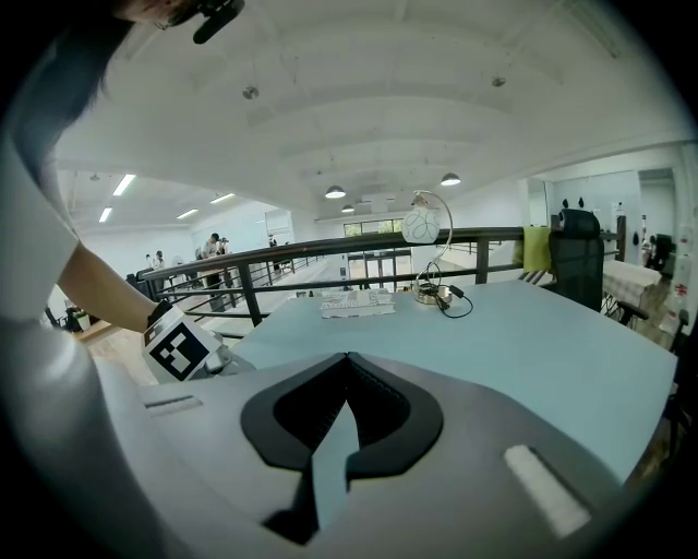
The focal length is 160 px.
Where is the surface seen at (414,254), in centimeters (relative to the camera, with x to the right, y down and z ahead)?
(280.2, -74.0, 690.5)

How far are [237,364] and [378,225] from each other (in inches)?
267.44

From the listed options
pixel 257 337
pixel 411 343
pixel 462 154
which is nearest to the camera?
pixel 411 343

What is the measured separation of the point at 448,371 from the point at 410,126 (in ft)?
14.34

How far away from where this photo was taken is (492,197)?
3.08 m

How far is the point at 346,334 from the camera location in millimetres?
441

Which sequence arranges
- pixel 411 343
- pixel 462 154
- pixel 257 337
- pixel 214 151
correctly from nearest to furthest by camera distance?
pixel 411 343 < pixel 257 337 < pixel 214 151 < pixel 462 154

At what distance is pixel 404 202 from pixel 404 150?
7.887 feet

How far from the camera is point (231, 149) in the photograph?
2.23 metres

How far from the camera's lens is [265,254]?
84.5cm

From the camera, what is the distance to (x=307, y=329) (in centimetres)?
48.6

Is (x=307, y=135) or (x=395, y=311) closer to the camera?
(x=395, y=311)

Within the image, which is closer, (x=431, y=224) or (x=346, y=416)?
(x=346, y=416)

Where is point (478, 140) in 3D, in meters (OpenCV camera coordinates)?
(3.160, -3.259, 2.817)

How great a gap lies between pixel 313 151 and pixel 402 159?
8.235 ft

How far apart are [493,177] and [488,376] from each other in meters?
4.66

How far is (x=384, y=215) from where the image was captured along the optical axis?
6.18 meters

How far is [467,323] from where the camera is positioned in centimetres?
39.7

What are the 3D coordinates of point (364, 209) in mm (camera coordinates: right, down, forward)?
(565, -2497, 6320)

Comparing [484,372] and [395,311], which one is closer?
[484,372]

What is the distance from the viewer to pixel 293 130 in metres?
2.75

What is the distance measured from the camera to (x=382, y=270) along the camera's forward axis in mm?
7522

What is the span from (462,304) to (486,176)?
451.3 cm
